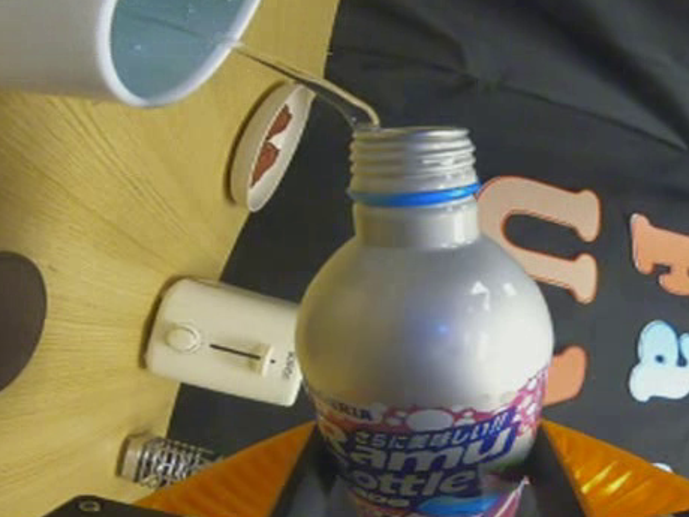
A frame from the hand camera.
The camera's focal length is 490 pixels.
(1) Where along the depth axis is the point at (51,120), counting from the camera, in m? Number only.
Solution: 0.208
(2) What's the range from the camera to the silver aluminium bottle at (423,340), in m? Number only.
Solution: 0.097
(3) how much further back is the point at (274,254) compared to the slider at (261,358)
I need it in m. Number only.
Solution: 0.318
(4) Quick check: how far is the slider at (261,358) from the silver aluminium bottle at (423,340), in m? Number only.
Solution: 0.432
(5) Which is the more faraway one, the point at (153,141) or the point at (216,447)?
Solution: point at (216,447)
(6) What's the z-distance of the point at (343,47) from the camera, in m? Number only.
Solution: 0.897
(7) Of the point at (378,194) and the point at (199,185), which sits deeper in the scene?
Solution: point at (199,185)
